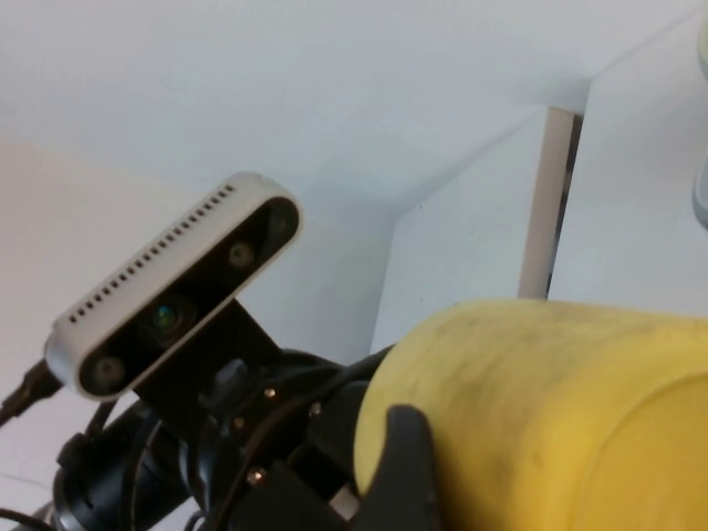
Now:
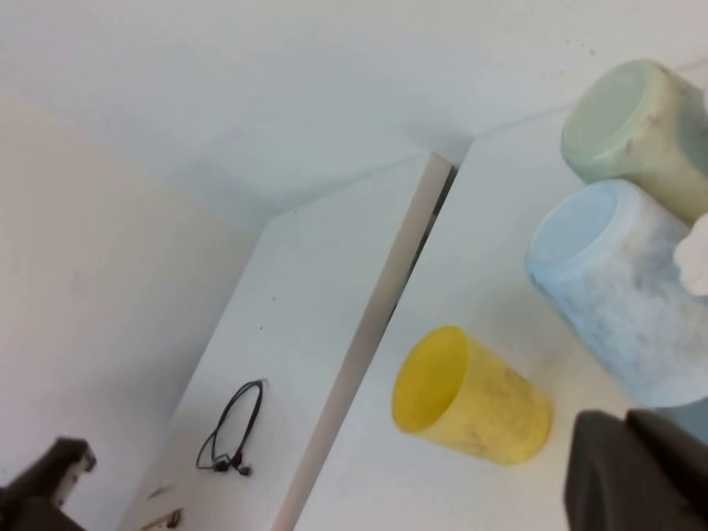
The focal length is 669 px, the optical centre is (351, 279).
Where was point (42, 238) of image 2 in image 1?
hidden
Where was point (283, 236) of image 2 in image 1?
[416, 233]
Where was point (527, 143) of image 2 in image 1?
[656, 65]
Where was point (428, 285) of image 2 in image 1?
[584, 248]
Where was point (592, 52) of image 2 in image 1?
out of view
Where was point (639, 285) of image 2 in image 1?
out of view
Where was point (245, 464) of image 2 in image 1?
hidden
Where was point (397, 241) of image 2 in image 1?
[536, 209]
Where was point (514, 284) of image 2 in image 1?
[685, 223]
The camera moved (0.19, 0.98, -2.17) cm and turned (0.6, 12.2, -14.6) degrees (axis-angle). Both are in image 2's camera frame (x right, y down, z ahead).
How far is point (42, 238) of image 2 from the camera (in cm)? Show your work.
In image 1: hidden, so can't triangulate
Estimated depth ≈ 142.2 cm
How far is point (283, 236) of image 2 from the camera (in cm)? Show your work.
In image 1: (416, 233)
Lens distortion: small
With the camera's turn undone = (416, 233) rotated by (-0.6, -12.2, 14.6) degrees = (283, 240)
Shift in y = 240 - 236 = 4 px, too small to triangulate
Estimated depth ≈ 127.7 cm
